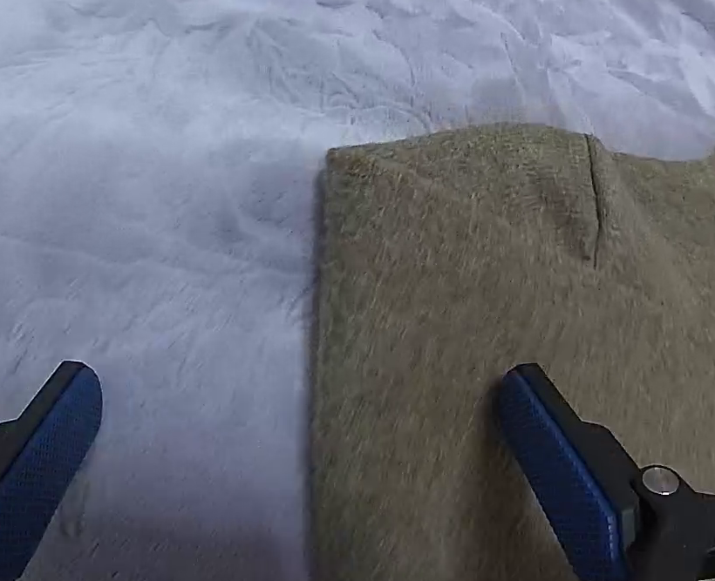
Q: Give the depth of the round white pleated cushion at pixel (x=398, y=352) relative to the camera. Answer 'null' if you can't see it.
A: null
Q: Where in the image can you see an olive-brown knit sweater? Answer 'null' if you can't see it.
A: (x=598, y=320)
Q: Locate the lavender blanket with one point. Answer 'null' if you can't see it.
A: (x=31, y=16)
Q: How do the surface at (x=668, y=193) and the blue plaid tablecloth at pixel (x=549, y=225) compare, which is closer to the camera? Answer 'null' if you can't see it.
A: null
